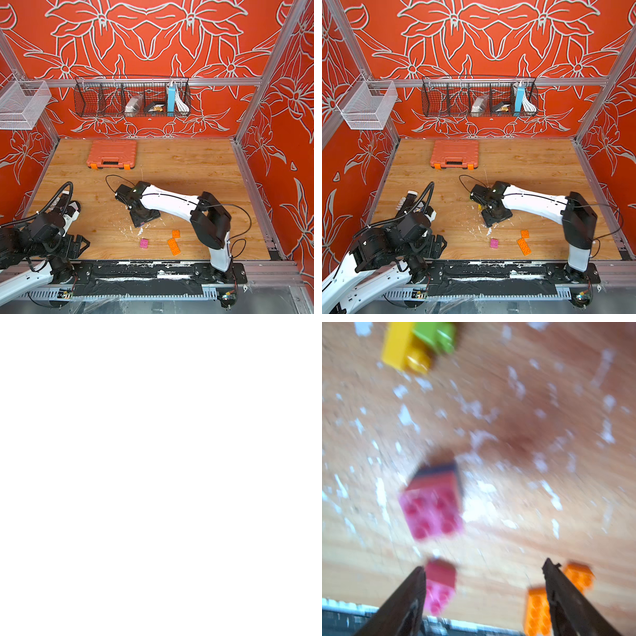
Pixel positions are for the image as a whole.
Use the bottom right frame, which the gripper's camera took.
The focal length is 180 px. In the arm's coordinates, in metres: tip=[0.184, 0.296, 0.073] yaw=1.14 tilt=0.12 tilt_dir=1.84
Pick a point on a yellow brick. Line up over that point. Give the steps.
Yellow brick: at (402, 348)
Where the gripper would land: (481, 510)
Error right in the picture ~ -0.036 m
Error up in the picture ~ 0.102 m
Picture right, in the arm's axes = (cos(yaw), sin(yaw)) = (cos(1.14), sin(1.14)) = (0.418, 0.909)
Picture up, in the arm's axes = (-sin(yaw), cos(yaw)) = (-0.909, 0.418)
Move = error right * picture right + error up * picture up = -0.036 * (0.418, 0.909) + 0.102 * (-0.909, 0.418) = (-0.108, 0.010) m
New position = tip + move = (0.184, 0.296) + (-0.108, 0.010) = (0.076, 0.306) m
Length of the move = sqrt((-0.108)**2 + 0.010**2) = 0.108 m
Lined up before the move (within 0.02 m)? 0.108 >= 0.02, so no
